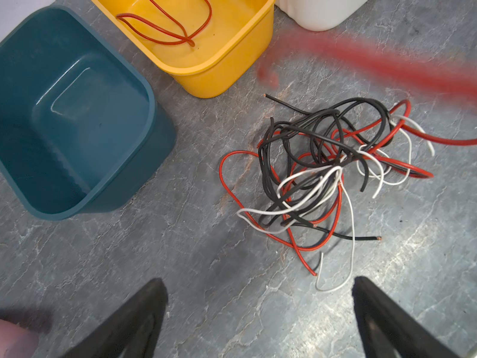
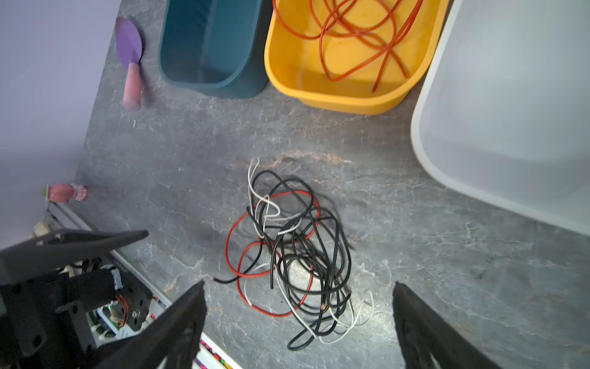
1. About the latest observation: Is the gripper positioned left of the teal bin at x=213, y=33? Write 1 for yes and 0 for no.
0
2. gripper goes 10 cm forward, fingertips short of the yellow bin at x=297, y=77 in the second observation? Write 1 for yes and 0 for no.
1
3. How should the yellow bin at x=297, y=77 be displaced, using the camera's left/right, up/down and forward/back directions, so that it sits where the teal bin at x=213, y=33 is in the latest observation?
Left by 14 cm / up by 10 cm / forward by 7 cm.
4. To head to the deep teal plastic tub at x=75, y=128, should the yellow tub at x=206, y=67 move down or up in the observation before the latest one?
Down.
